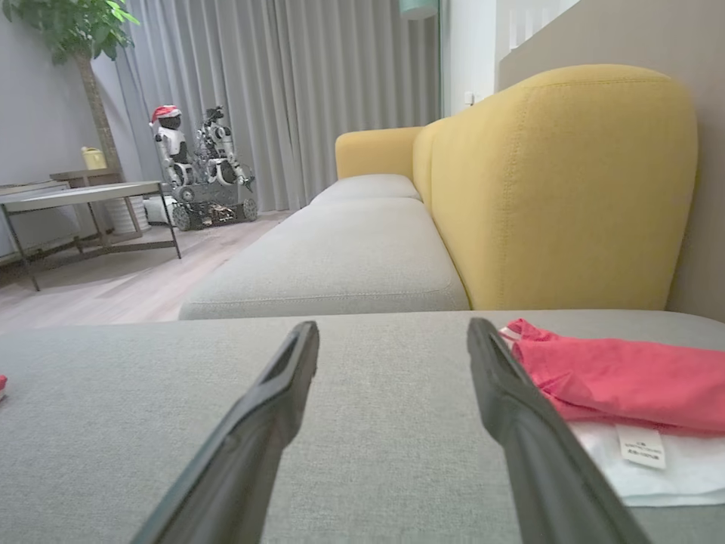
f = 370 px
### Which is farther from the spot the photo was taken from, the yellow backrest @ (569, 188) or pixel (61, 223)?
pixel (61, 223)

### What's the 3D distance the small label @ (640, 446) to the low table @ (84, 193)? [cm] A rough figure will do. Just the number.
247

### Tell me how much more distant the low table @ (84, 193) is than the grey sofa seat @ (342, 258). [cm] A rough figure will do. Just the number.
125

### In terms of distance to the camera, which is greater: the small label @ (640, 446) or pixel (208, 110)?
pixel (208, 110)

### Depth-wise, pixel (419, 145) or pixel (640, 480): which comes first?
pixel (640, 480)

